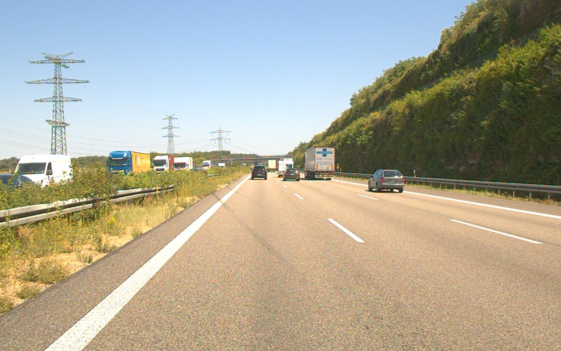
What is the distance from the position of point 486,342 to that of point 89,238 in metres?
8.59

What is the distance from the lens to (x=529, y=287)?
814 centimetres

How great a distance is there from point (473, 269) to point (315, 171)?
67.3m

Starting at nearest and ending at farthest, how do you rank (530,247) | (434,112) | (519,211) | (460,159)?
(530,247), (519,211), (460,159), (434,112)

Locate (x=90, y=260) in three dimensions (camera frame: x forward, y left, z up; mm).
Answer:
(10014, 3086, -1314)

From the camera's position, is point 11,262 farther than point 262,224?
No

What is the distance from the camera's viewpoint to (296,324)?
614 cm

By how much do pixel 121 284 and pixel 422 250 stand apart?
594 centimetres

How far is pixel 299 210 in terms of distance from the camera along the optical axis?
22630 millimetres

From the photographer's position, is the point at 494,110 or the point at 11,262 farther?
the point at 494,110

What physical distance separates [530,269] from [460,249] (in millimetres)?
2302

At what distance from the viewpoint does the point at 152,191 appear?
24295 mm

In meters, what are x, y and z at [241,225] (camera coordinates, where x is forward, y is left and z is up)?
(16.76, 1.06, -1.29)

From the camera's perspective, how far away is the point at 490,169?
143 ft

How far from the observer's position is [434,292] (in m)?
7.71

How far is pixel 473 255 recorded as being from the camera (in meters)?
11.1

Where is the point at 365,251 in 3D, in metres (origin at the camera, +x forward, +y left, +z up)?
(11.41, -1.56, -1.34)

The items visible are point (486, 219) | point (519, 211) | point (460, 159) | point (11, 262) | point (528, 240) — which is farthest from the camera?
point (460, 159)

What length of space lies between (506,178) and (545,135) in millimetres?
5117

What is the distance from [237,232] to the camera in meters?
14.7

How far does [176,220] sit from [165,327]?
1167 centimetres

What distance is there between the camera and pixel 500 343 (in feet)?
18.1

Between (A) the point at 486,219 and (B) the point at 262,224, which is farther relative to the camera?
(A) the point at 486,219
